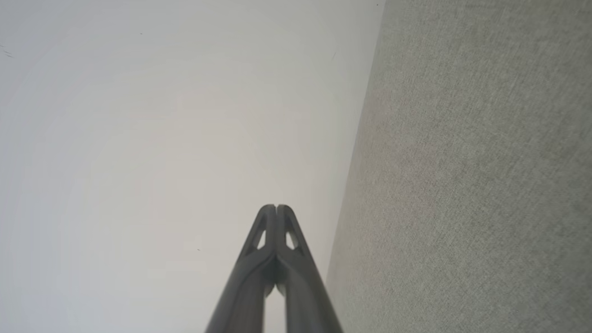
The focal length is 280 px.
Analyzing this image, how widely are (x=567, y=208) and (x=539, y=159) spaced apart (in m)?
0.025

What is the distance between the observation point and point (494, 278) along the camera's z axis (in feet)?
0.546

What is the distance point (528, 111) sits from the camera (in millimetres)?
145

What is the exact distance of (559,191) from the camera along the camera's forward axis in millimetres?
131

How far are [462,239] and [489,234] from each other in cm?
2.4

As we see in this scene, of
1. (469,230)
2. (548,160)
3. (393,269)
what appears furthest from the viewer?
(393,269)

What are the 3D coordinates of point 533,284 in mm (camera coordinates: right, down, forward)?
(119, 59, 143)

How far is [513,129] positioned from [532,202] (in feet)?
0.128

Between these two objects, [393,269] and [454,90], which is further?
[393,269]

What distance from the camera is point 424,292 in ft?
0.768

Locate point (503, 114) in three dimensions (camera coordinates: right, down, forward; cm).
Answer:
(11.5, -2.9, 16.0)

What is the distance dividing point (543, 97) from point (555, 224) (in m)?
0.060

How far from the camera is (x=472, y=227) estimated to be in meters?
0.183

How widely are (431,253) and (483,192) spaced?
0.240ft

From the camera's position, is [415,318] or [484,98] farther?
[415,318]

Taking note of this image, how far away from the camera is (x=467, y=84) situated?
0.188m

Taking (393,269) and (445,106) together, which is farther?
(393,269)

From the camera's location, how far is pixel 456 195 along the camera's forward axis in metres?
0.197

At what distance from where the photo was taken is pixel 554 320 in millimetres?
133

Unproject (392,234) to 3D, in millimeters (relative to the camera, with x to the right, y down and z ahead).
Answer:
(100, 72, 299)

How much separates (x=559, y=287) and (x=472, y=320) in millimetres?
68

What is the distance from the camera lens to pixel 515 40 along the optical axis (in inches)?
5.95

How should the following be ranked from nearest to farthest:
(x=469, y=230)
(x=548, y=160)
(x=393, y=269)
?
(x=548, y=160)
(x=469, y=230)
(x=393, y=269)
